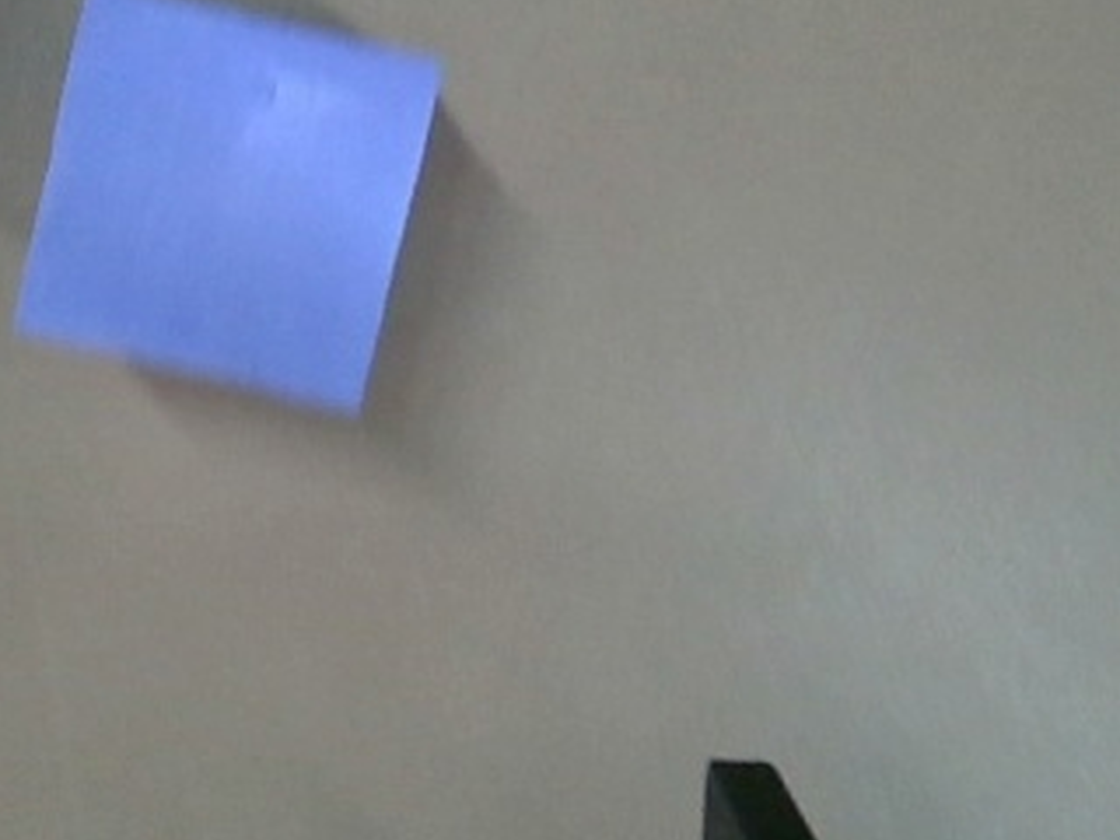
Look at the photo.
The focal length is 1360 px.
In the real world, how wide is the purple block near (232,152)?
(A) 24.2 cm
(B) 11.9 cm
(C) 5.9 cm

C

